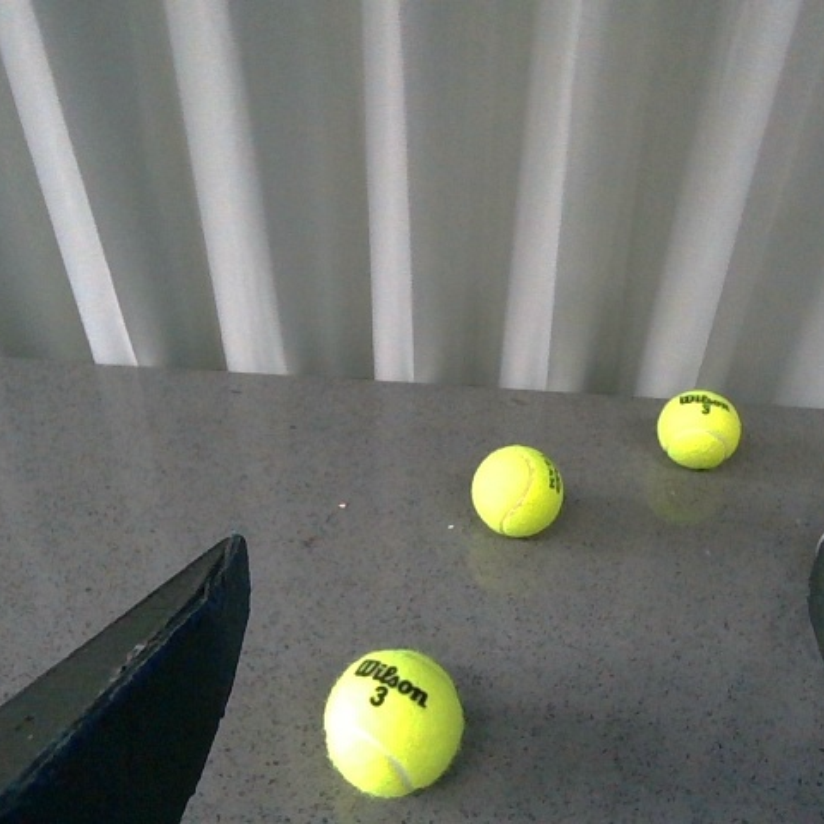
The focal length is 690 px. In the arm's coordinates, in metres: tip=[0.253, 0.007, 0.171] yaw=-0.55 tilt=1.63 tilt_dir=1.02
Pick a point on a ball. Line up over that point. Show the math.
Ball: pixel (395, 721)
Spot straight below the gripper: below the image
Offset right in the image ≈ -0.033 m
Offset up in the image ≈ 0.137 m
Image right, in the arm's axes = (cos(yaw), sin(yaw)) = (cos(-0.55), sin(-0.55)) = (0.853, -0.523)
Image up, in the arm's axes = (-sin(yaw), cos(yaw)) = (0.523, 0.853)
Move = offset right × image right + offset up × image up = -0.033 × (0.853, -0.523) + 0.137 × (0.523, 0.853) = (0.044, 0.134) m
New position = tip + move = (0.253, 0.007) + (0.044, 0.134) = (0.297, 0.141) m
Distance to move = √(0.044² + 0.134²) = 0.141 m
Lined up to begin with (within 0.02 m)? 0.141 ≥ 0.02, so no
